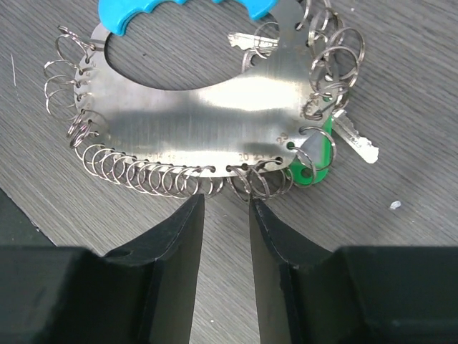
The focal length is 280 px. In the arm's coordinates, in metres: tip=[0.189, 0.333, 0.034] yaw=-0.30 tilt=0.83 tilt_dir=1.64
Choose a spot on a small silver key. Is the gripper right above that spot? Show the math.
Small silver key: at (342, 125)
Spot straight below the gripper: (236, 199)
Gap right in the image ≈ 0.056 m
Gap up in the image ≈ 0.041 m
Image right, in the arm's axes = (cos(yaw), sin(yaw)) = (cos(-0.30), sin(-0.30)) = (0.955, -0.296)
Image up, in the arm's axes = (-sin(yaw), cos(yaw)) = (0.296, 0.955)
Move = gap right * image right + gap up * image up = 0.056 * (0.955, -0.296) + 0.041 * (0.296, 0.955) = (0.066, 0.023) m
New position = tip + move = (0.189, 0.333) + (0.066, 0.023) = (0.255, 0.356) m
Length of the move = sqrt(0.066^2 + 0.023^2) = 0.070 m
Lined up (within 0.02 m)? 0.070 >= 0.02, so no
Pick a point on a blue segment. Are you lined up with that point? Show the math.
Blue segment: at (117, 13)
Spot straight below the gripper: (236, 199)
Gap right in the image ≈ -0.074 m
Gap up in the image ≈ 0.109 m
Image right, in the arm's axes = (cos(yaw), sin(yaw)) = (cos(-0.30), sin(-0.30)) = (0.955, -0.296)
Image up, in the arm's axes = (-sin(yaw), cos(yaw)) = (0.296, 0.955)
Move = gap right * image right + gap up * image up = -0.074 * (0.955, -0.296) + 0.109 * (0.296, 0.955) = (-0.038, 0.126) m
New position = tip + move = (0.189, 0.333) + (-0.038, 0.126) = (0.151, 0.459) m
Length of the move = sqrt((-0.038)^2 + 0.126^2) = 0.132 m
Lined up (within 0.02 m)? 0.132 >= 0.02, so no
